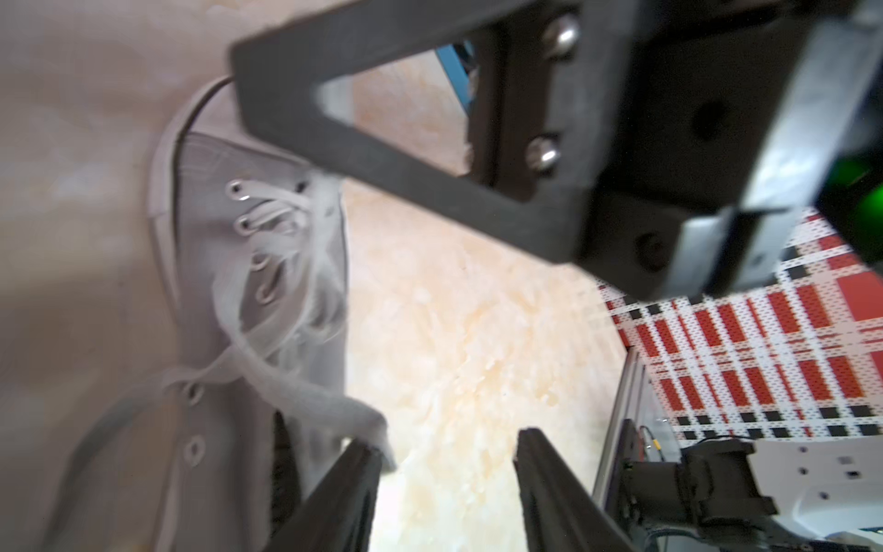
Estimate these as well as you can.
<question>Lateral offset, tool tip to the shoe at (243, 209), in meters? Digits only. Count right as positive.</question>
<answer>-0.087</answer>
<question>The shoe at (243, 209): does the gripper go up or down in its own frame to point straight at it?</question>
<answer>up</answer>
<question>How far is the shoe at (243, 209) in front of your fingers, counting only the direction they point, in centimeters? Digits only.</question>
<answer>6.8</answer>
